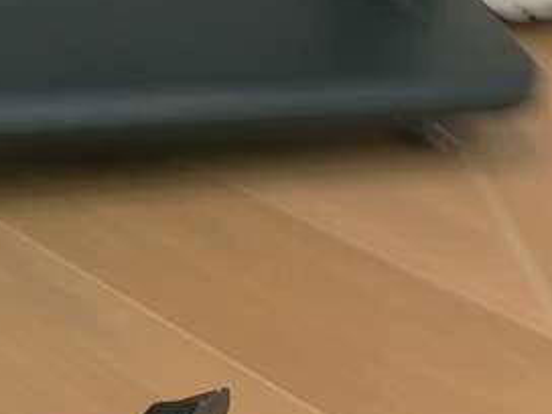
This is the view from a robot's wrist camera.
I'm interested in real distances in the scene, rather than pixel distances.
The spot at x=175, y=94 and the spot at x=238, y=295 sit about 5.1 inches from each other.
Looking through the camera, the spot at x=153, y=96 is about 19.5 inches away.
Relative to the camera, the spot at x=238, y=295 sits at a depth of 19.3 inches.
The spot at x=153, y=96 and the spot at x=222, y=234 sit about 4.0 inches from each other.
